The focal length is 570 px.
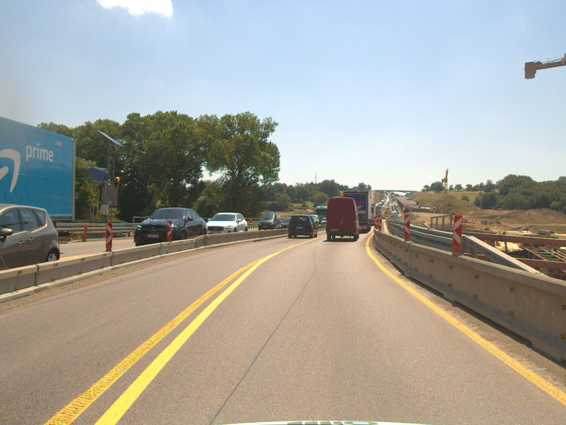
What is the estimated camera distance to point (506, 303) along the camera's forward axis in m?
7.87

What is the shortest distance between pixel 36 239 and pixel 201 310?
17.3 ft

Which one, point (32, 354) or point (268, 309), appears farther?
point (268, 309)

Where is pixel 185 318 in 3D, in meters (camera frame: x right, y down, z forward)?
(-1.39, 1.45, 8.20)

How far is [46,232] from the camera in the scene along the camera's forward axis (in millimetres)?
12952

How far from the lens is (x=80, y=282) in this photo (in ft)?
40.5

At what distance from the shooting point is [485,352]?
254 inches

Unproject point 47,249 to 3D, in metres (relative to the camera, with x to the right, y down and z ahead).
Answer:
(-5.24, 0.79, 12.91)

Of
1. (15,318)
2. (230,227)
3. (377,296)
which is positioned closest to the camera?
(15,318)

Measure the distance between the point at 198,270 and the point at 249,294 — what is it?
16.2 ft

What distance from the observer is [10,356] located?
610 cm

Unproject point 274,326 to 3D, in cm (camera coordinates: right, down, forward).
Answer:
(-12, 147, 778)

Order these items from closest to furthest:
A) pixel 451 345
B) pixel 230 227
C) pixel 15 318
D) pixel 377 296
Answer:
pixel 451 345 → pixel 15 318 → pixel 377 296 → pixel 230 227

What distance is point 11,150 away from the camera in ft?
56.5

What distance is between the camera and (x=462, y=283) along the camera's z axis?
9974 mm

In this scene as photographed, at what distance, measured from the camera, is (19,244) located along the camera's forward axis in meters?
11.7

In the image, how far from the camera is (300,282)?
40.8 feet

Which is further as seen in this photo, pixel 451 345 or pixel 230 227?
pixel 230 227

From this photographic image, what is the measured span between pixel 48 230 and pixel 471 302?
9.50 metres

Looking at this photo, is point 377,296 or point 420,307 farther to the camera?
point 377,296

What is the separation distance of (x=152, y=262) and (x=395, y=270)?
7.15m

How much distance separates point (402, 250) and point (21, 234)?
9907 millimetres

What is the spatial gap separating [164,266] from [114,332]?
8890 millimetres
